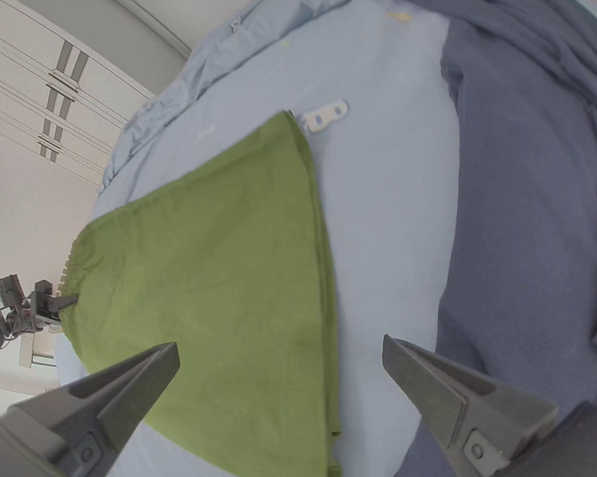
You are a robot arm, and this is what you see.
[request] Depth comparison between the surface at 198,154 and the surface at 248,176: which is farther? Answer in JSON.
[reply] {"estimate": "surface at 198,154"}
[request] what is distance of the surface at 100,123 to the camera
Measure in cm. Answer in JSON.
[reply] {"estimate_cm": 105}
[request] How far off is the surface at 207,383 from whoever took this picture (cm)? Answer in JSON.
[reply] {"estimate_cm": 13}
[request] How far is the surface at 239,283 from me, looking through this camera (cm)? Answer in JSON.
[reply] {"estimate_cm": 15}
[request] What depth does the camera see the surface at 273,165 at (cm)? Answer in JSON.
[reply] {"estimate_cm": 18}
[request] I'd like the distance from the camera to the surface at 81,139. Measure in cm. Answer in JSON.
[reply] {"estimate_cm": 115}
